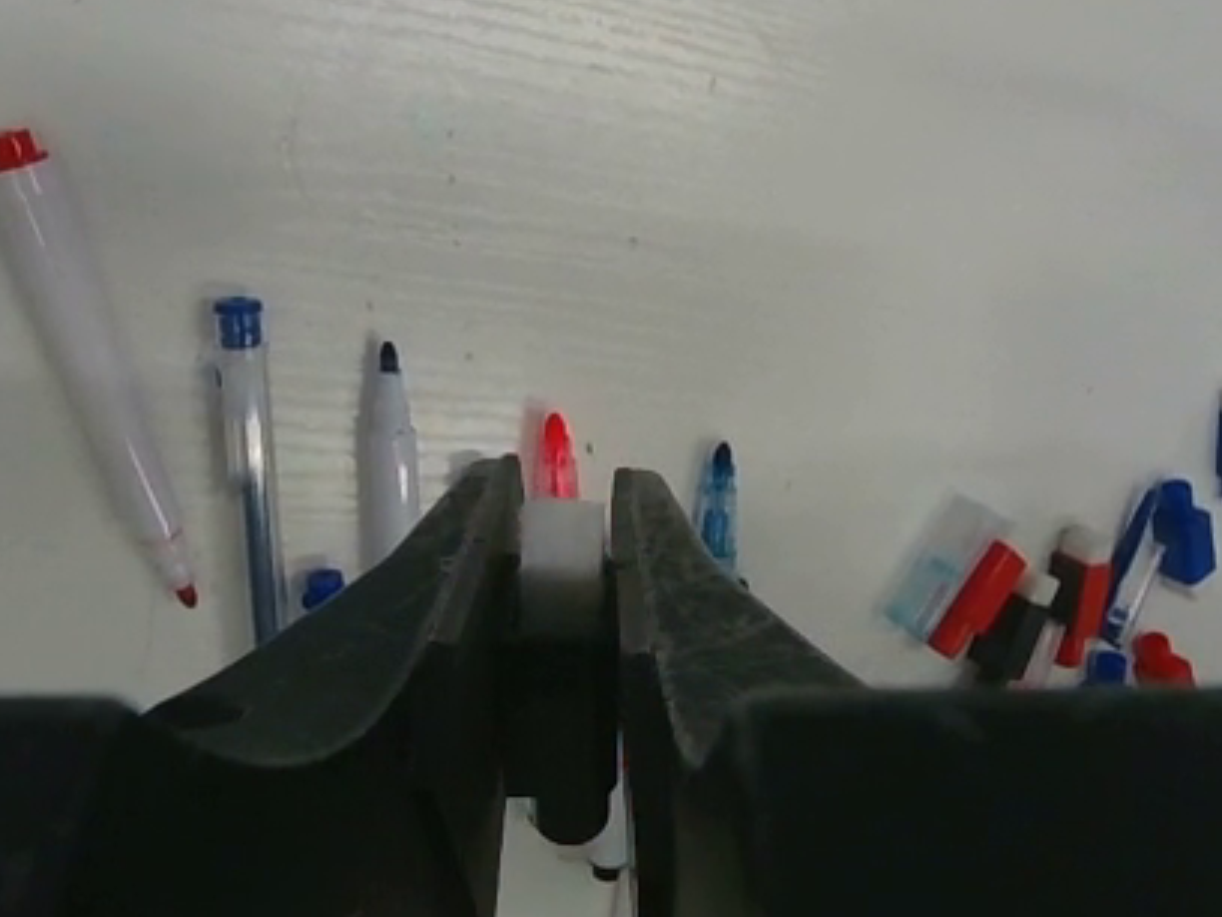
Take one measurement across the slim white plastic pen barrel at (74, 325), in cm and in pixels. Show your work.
Real size ≈ 8.3 cm
Edge pixels: (6, 133), (168, 587)
Size in pixels = √((168 - 6)² + (587 - 133)²) = 482 px
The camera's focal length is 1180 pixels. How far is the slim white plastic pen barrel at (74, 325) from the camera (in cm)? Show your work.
Depth = focal length · real size / size in pixels = 1180 · 8.3 / 482 = 20.3 cm
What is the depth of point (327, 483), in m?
0.224
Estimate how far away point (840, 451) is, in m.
0.289
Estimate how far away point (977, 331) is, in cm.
30.4
